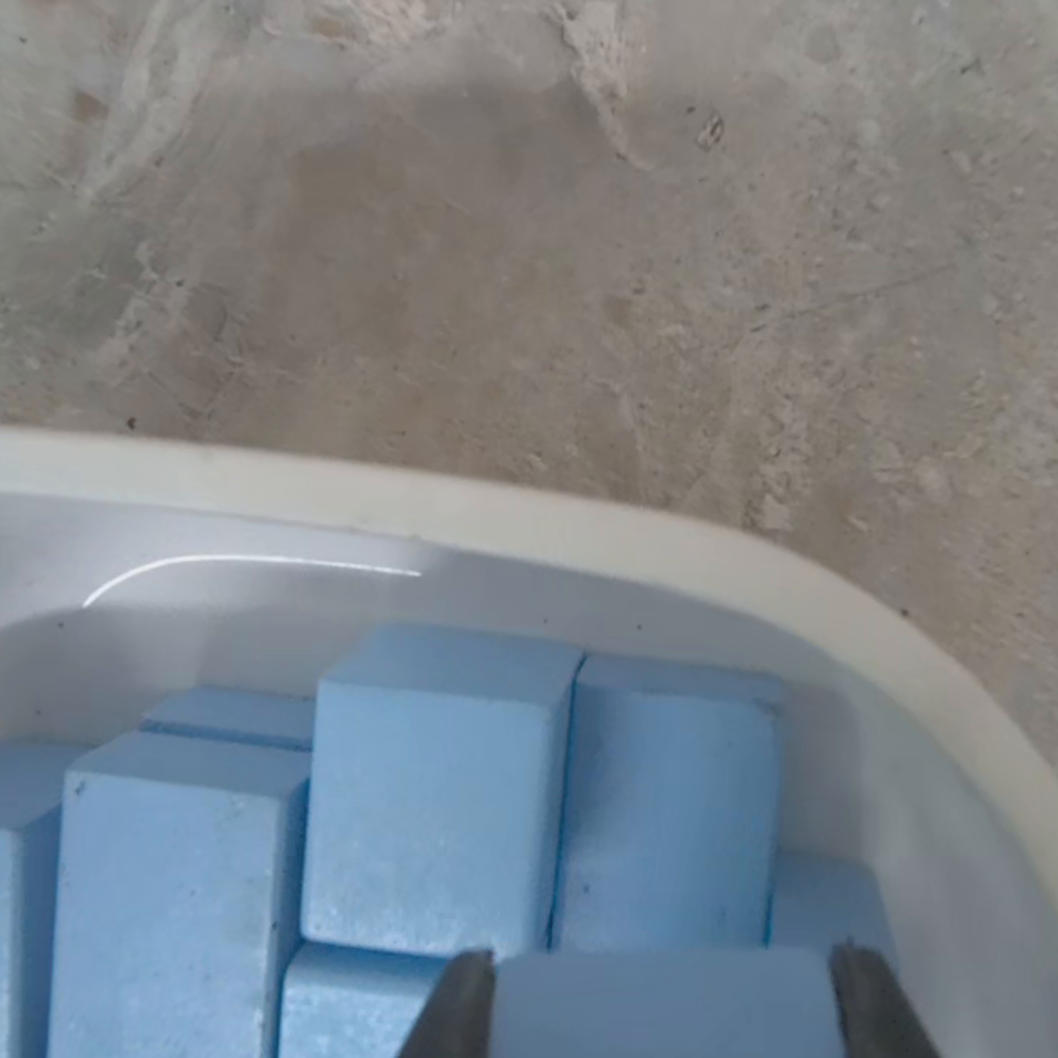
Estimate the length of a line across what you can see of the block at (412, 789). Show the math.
Actual span: about 3.1 cm
Opposite edges: (316, 778), (560, 806)
Apparent span = sqrt((560 - 316)^2 + (806 - 778)^2) = 246 px
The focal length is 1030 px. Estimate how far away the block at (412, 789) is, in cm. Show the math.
Distance from the camera = focal length * actual span / apparent span = 1030 * 3.1 / 246 = 13.0 cm
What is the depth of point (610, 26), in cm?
15.5
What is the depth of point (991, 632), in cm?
15.2
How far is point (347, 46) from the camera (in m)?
0.158
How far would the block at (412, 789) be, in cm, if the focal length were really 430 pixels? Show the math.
Distance from the camera = focal length * actual span / apparent span = 430 * 3.1 / 246 = 5.4 cm
